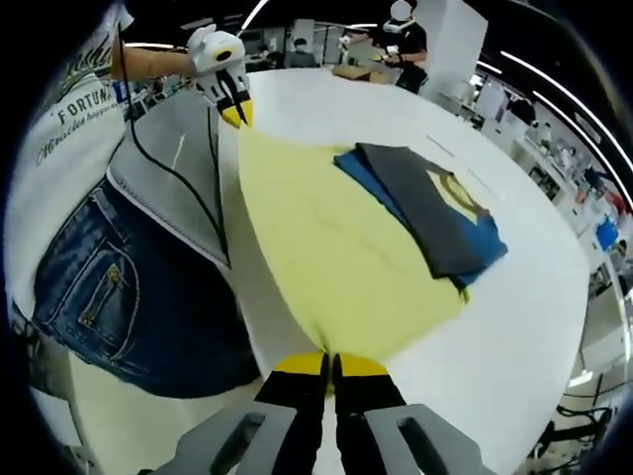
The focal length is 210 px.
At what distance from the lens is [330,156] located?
35.1 cm

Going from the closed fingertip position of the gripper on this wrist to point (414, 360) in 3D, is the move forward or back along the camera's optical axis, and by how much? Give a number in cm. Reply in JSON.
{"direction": "forward", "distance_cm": 5.2}

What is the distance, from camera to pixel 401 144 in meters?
0.430

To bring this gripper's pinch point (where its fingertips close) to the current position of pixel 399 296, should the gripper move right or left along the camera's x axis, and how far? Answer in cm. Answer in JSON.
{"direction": "right", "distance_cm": 6.6}

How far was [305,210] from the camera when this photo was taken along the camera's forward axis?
26.3 cm

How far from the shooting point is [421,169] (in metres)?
0.367

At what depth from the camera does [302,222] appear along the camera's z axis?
24.7cm

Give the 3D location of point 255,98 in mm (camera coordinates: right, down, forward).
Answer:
(-267, -578, 585)

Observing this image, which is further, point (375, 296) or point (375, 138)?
point (375, 138)

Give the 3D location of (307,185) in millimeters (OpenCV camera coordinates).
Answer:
(-30, -102, 297)

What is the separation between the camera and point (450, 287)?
230 mm

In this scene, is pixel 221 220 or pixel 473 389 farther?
pixel 221 220

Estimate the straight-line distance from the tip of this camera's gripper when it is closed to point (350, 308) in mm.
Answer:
73

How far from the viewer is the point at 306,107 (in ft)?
1.726

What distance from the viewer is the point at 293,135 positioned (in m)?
0.398

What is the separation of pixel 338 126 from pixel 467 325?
493mm

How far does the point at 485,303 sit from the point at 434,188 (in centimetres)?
22.0

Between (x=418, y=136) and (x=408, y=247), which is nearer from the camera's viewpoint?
(x=408, y=247)

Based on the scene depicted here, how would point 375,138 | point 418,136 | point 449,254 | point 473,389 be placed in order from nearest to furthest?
point 473,389 → point 449,254 → point 375,138 → point 418,136

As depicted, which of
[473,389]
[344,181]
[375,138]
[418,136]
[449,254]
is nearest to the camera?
[473,389]

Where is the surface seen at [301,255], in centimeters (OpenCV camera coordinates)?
(-2.8, 0.2, 22.0)

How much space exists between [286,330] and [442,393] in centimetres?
17.7

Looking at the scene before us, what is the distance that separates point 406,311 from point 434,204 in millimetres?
199

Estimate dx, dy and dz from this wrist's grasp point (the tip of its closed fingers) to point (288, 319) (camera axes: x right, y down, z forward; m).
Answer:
(-0.049, 0.007, 0.065)

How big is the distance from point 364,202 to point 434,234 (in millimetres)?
112

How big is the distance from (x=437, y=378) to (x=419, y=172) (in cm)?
35.2

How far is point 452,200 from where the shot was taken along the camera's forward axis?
32.7 centimetres
